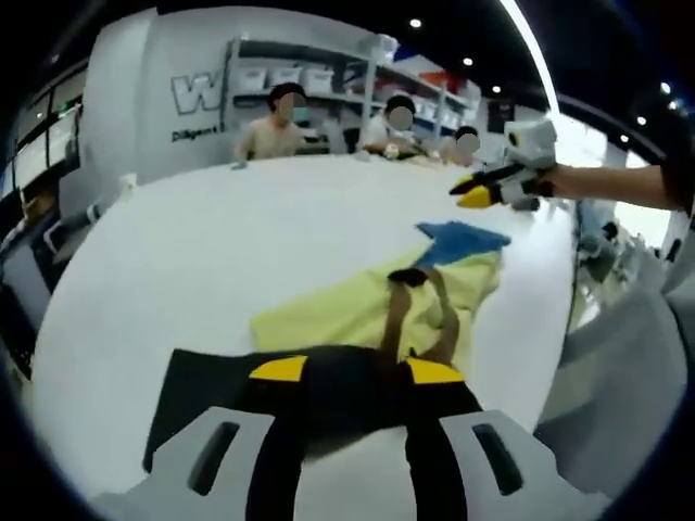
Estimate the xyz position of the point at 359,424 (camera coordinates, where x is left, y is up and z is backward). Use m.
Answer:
(-0.005, -0.119, -0.137)

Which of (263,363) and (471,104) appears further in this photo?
(471,104)

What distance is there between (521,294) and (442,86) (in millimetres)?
3837

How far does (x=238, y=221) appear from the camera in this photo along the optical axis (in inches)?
15.15

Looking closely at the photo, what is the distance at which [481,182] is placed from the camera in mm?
305

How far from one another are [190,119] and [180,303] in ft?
8.582

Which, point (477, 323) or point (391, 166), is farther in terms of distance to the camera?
point (391, 166)

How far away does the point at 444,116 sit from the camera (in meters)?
3.137

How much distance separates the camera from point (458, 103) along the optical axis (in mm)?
3212

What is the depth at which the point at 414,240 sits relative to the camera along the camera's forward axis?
392mm

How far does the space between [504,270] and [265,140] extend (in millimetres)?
1244

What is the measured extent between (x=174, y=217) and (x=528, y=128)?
25.93 inches

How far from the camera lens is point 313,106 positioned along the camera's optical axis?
94.02 inches

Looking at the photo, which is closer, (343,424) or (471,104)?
(343,424)

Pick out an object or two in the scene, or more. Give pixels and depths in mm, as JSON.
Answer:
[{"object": "black sheet", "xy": [206, 396], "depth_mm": 128}, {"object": "blue sheet", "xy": [462, 238], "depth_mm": 369}, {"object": "white table", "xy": [217, 239], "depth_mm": 327}, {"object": "pale yellow garment", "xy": [337, 313], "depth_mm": 229}]

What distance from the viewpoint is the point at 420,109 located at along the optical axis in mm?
2757

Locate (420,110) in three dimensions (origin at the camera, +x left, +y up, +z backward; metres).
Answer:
(-0.992, 2.208, -2.770)

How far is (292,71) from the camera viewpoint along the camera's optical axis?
5.284ft
